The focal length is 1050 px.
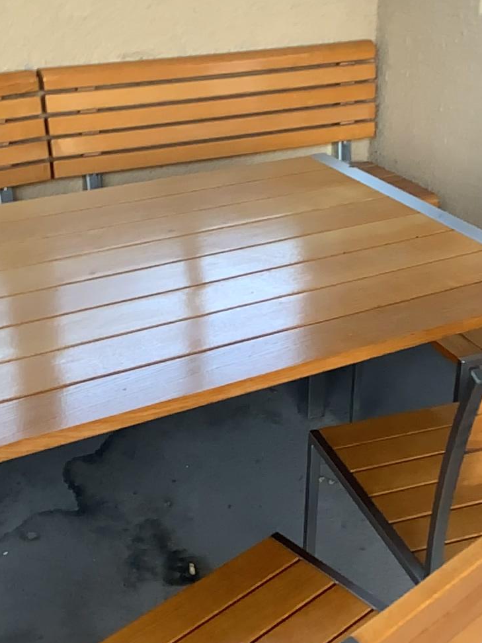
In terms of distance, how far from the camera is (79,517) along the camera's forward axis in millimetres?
2467

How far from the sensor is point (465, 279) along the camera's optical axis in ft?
6.30

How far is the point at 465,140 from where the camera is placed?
2981 mm

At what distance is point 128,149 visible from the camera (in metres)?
3.09

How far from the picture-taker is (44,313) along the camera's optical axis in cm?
177

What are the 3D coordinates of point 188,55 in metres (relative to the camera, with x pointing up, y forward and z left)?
(0.79, 3.12, 0.16)

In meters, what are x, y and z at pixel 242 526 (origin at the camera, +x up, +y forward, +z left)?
(-0.47, 2.43, -0.01)

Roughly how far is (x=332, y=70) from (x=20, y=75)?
984mm

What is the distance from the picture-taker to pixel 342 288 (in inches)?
73.4

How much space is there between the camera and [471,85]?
2.92 m

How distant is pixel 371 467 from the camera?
6.21 ft

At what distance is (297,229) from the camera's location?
83.3 inches

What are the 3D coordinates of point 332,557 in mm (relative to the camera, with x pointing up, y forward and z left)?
(-529, 2367, -206)
